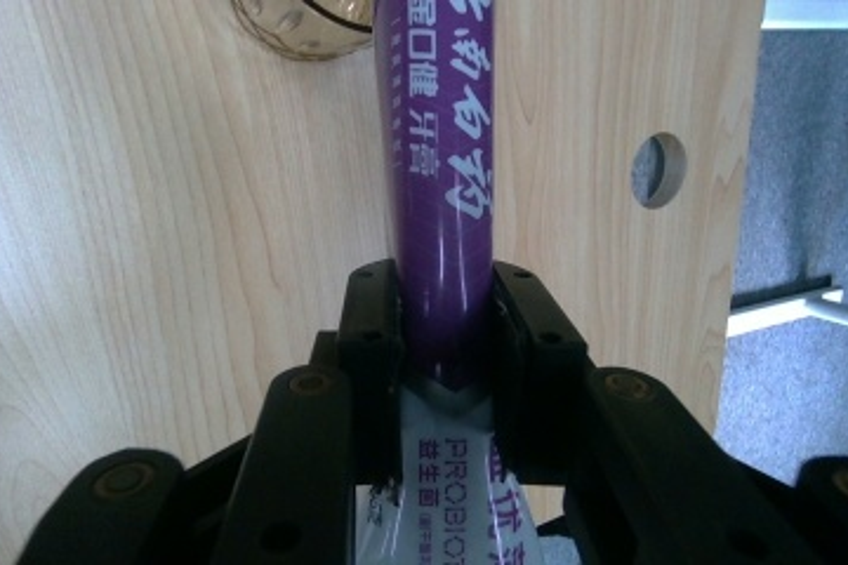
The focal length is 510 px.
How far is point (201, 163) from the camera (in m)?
0.235
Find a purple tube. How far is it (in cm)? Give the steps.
Location: (432, 31)
Edges: (394, 195), (491, 195)
Size in the image = 491 - 394 = 97 px
True size ~ 1.6 cm
Distance from the camera = focal length * true size / size in the image = 510 * 1.6 / 97 = 8.4 cm
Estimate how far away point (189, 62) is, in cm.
22.3
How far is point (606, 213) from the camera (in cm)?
33.3
